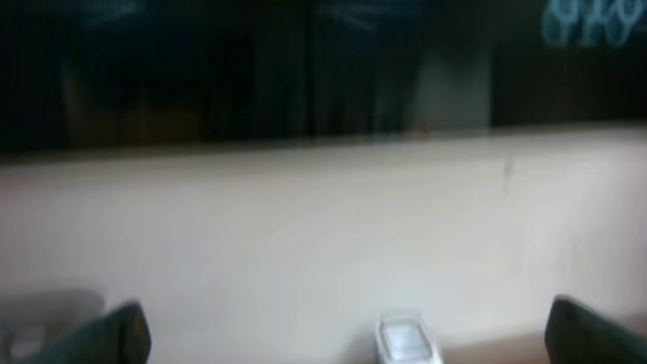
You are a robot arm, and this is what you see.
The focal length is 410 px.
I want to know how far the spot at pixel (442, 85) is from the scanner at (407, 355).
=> 17.5 inches.
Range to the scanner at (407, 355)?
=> 25.0 inches.
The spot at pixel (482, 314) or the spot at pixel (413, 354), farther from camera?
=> The spot at pixel (482, 314).
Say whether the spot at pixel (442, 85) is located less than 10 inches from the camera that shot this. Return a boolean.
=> False
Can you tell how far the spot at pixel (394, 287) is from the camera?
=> 28.3 inches.
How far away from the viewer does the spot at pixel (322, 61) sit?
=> 25.0 inches.
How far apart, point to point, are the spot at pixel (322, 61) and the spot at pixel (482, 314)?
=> 21.7 inches.
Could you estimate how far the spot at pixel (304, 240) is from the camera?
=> 26.8 inches.
